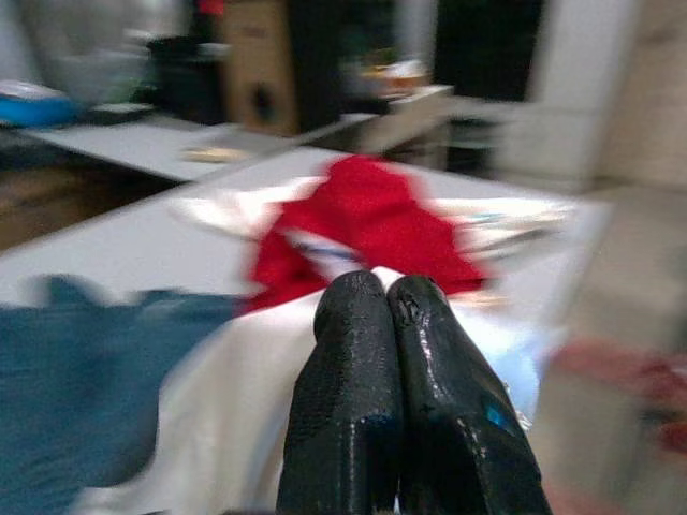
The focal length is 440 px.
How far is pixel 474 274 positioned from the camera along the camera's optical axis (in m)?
0.51

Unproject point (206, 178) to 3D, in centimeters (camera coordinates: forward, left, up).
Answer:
(86.1, 27.5, 16.7)

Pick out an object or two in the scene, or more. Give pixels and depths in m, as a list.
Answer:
- red shirt (364, 219): 0.483 m

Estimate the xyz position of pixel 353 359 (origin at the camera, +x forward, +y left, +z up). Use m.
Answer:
(0.064, -0.001, -0.014)

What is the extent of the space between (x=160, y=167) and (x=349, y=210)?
0.60m

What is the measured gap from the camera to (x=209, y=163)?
92.9 centimetres

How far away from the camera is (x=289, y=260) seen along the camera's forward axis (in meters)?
0.52

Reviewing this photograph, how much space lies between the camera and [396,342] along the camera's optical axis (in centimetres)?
7.3

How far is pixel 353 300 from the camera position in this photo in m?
0.08

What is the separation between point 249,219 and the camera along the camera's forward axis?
2.253ft

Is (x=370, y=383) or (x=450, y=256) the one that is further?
(x=450, y=256)

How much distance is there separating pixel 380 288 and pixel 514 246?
57.6 centimetres

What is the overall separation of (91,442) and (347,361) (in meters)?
0.32

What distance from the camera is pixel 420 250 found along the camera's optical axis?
481 millimetres

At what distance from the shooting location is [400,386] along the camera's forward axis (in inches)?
2.53

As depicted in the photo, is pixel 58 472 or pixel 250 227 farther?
pixel 250 227

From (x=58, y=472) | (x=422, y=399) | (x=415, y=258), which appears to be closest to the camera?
(x=422, y=399)

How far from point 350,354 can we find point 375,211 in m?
0.43
